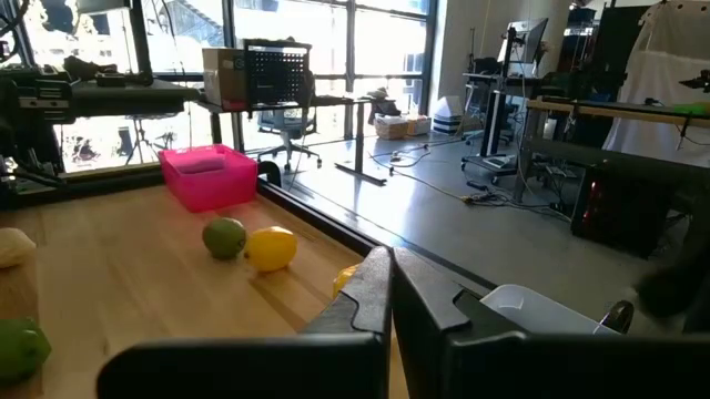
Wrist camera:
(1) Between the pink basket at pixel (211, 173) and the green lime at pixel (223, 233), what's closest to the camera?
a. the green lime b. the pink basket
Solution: a
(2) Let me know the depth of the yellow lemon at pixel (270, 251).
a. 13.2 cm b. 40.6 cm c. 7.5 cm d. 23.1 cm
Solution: b
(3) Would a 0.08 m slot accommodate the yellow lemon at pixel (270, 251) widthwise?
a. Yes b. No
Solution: a
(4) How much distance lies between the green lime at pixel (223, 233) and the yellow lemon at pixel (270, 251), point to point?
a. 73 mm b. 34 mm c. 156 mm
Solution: a
